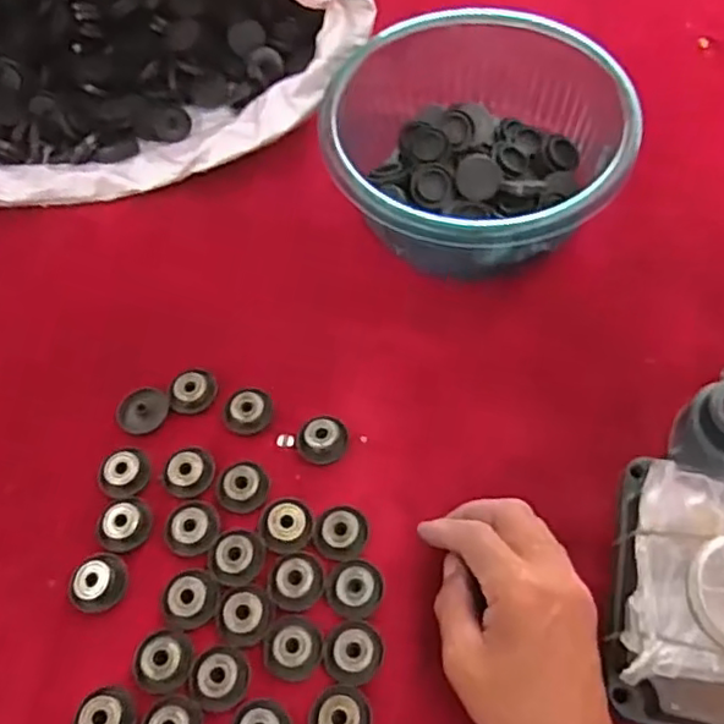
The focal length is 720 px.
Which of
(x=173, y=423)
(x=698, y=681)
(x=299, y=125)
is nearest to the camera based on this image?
(x=698, y=681)

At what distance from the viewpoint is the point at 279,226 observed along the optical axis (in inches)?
21.74

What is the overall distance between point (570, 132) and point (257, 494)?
359 millimetres

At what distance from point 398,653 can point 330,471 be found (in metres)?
0.12

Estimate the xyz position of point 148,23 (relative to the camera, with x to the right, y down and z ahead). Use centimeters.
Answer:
(-18.5, -29.4, 62.5)

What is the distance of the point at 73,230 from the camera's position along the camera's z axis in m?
0.57

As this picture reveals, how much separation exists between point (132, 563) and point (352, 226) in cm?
27.8

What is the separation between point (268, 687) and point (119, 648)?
0.09 m

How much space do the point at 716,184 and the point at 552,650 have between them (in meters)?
0.42

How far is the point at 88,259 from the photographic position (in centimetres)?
56.2

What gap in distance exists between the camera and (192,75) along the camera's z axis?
62.5 cm

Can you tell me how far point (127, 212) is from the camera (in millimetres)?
572

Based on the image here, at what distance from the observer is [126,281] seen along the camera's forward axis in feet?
1.81

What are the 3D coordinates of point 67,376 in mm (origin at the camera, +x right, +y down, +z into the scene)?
(-208, 10, 515)

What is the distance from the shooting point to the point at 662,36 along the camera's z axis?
64.5 cm

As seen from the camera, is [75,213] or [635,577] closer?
[635,577]

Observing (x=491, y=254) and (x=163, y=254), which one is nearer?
(x=491, y=254)

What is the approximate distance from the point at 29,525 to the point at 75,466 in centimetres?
4.3

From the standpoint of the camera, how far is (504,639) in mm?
341

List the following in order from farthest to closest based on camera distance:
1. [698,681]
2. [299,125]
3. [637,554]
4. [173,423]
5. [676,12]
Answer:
[676,12]
[299,125]
[173,423]
[637,554]
[698,681]

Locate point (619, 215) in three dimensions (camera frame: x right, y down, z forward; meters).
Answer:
(0.205, -0.116, 0.562)

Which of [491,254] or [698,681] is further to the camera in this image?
[491,254]

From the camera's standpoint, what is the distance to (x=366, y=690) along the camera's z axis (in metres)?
0.39
